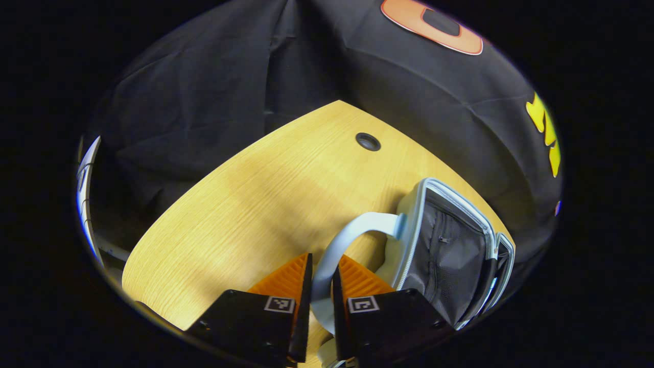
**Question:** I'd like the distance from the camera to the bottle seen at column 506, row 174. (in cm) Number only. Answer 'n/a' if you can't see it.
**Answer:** n/a

**Question:** What distance is the wooden table seen at column 245, row 204 from the camera at in cm? Number only. Answer 'n/a' if you can't see it.
**Answer:** 16.7

**Question:** Any suitcase in view? Write 1 for yes and 0 for no.
**Answer:** 1

